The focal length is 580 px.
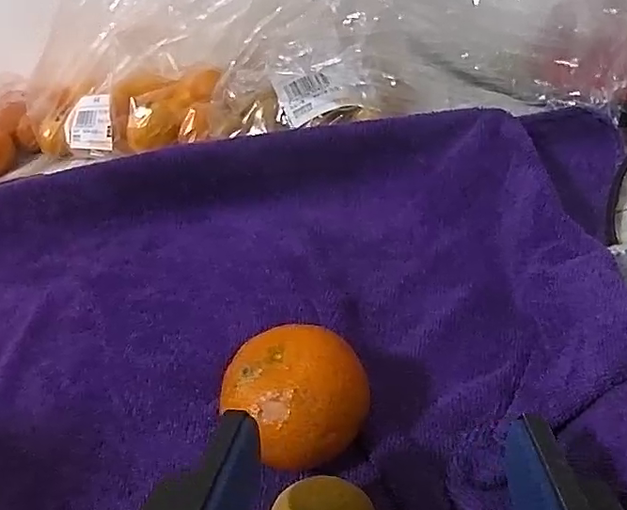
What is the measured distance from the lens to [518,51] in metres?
0.255

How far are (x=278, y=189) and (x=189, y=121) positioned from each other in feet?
0.352

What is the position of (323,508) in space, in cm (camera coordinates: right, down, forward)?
(0.1, 5.8, 12.4)

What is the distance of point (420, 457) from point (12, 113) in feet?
1.401

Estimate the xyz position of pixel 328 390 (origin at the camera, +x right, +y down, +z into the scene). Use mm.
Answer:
(4, 35, 146)

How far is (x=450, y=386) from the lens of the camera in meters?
0.169

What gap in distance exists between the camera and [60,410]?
0.194 metres

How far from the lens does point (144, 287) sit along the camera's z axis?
0.797 ft

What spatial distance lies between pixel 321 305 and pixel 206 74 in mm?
211

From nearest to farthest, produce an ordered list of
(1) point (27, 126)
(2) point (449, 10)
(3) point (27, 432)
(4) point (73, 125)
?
1. (3) point (27, 432)
2. (2) point (449, 10)
3. (4) point (73, 125)
4. (1) point (27, 126)

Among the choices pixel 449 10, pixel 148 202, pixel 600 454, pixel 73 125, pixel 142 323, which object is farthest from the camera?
pixel 73 125

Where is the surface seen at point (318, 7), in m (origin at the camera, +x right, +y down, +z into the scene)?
(0.000, -0.130, 0.286)

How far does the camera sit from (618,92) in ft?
0.810

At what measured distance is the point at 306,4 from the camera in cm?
29.3

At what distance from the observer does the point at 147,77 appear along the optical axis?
354mm

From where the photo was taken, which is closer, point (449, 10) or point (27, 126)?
point (449, 10)

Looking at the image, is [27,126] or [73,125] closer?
[73,125]

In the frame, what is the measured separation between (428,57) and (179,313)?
0.171 metres

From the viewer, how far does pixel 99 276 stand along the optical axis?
25.7 centimetres

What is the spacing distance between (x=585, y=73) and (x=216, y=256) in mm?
193

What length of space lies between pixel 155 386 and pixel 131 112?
8.12 inches

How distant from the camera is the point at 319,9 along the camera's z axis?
11.22 inches
